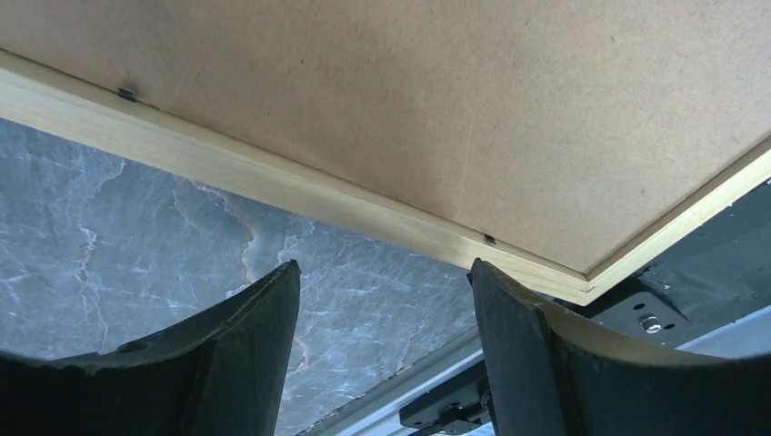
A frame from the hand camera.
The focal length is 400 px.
Q: Which way should I jog the tool to line it up with the wooden strip at (49,100), left or right?
A: Left for the wooden strip at (49,100).
Q: Quick one: depth of the wooden strip at (49,100)? Round it.
A: Maybe 0.10 meters.
